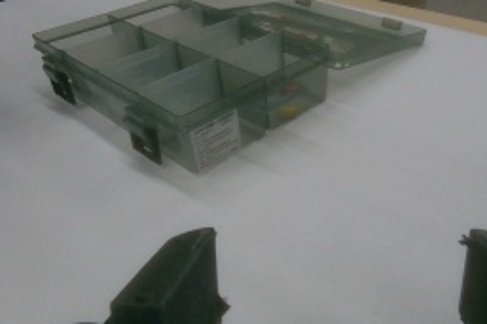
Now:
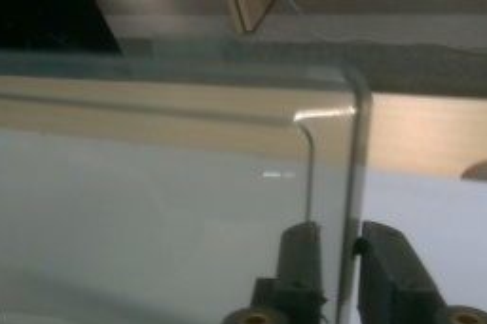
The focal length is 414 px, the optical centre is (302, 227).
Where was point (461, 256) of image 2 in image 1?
[463, 52]
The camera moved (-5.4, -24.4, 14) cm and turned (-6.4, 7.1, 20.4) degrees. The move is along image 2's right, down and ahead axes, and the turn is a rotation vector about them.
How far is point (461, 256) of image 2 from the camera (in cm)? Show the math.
Match in image 1: (463, 52)
Lens distortion: small
Corrected for the turn = (463, 52) rotated by (6.4, -7.1, -20.4) degrees = (335, -37)
Shift in y = -37 − 256 = -293 px
Pixels from centre = -37 − 227 = -264 px
Depth = (focal length × move down − pixels from centre × move ahead) ÷ shift = (414 × (-24.4) − (-264) × 14) ÷ (-293) = (-10101.6 − (-3696)) ÷ (-293) = -6405.6 ÷ (-293) = 21.9 cm
